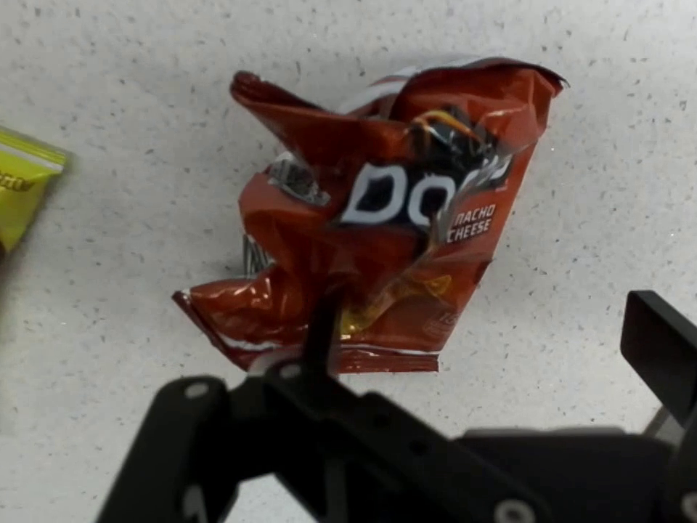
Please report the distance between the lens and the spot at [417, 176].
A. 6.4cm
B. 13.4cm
B. 13.4cm
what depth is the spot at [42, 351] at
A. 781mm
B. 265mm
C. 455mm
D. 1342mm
B. 265mm
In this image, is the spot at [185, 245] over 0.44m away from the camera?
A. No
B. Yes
A. No
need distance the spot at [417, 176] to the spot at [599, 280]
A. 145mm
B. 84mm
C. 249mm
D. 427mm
A. 145mm
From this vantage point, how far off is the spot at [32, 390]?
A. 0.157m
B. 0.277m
B. 0.277m
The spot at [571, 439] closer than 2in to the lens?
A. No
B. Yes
A. No
